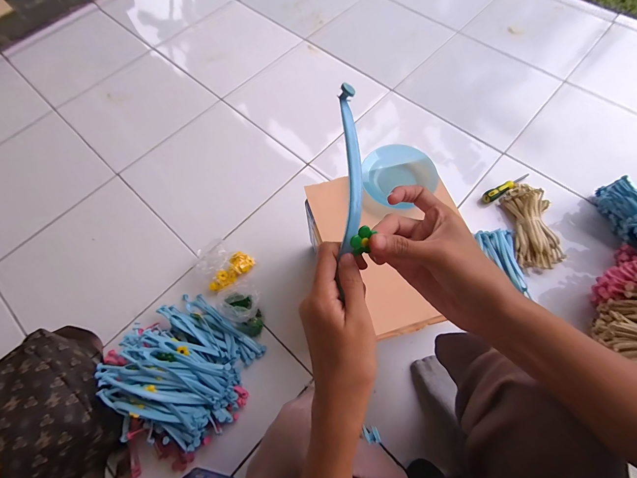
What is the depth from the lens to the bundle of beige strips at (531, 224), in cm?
72.9
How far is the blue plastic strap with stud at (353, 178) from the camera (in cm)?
23.2
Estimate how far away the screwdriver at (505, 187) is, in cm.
78.6
